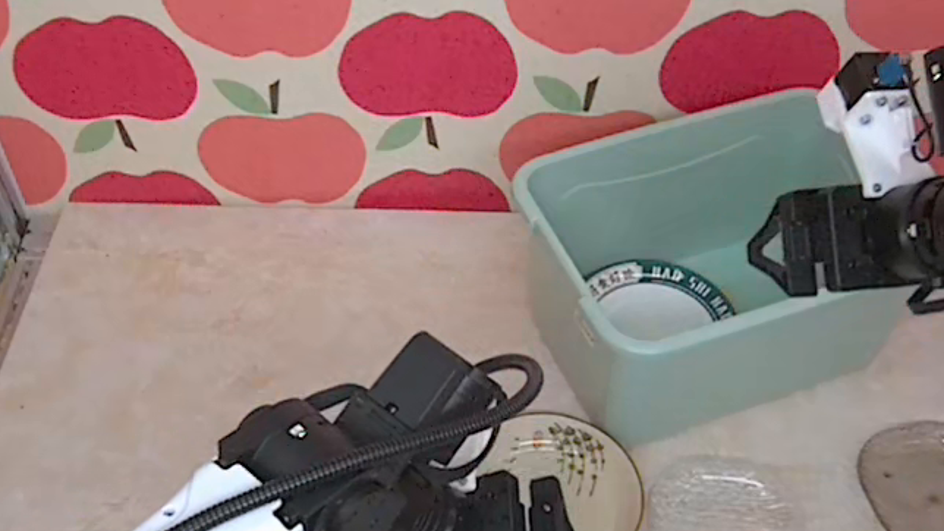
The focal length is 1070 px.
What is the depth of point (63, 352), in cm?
112.2
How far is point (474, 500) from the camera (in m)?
0.694
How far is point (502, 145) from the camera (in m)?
1.207
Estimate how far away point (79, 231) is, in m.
1.233
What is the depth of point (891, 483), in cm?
100.5
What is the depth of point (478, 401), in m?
0.619
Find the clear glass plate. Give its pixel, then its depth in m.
(730, 528), 0.988 m
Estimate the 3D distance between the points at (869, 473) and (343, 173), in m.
0.641
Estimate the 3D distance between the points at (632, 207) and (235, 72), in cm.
43.5
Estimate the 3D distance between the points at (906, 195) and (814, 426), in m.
0.468
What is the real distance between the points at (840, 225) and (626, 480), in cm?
40.3
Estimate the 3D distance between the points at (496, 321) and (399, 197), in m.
0.210
